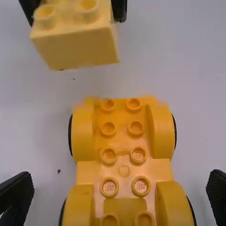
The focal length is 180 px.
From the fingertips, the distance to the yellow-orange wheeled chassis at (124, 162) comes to 10 mm.
